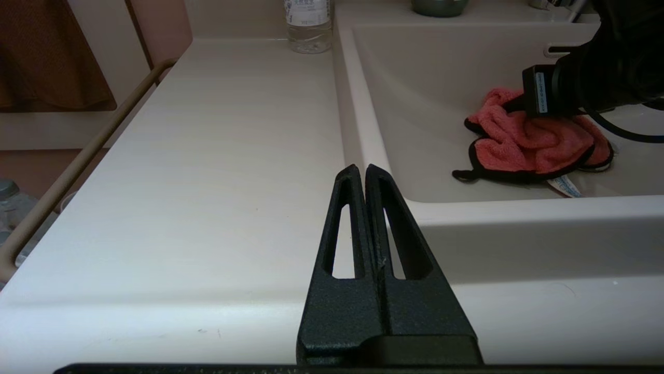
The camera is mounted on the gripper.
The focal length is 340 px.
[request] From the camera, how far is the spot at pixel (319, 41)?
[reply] Approximately 486 millimetres
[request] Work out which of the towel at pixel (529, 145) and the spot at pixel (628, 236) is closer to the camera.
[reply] The spot at pixel (628, 236)
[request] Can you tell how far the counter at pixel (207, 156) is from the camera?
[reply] Approximately 312 millimetres
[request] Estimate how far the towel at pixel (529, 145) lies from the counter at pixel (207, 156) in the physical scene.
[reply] Approximately 333 millimetres
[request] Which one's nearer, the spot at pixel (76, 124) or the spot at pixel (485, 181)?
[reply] The spot at pixel (485, 181)
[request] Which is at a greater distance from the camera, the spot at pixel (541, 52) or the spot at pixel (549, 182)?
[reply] The spot at pixel (541, 52)
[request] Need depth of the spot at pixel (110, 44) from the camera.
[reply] Approximately 533 millimetres
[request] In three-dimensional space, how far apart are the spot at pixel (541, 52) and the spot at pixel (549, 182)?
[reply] Approximately 195 millimetres
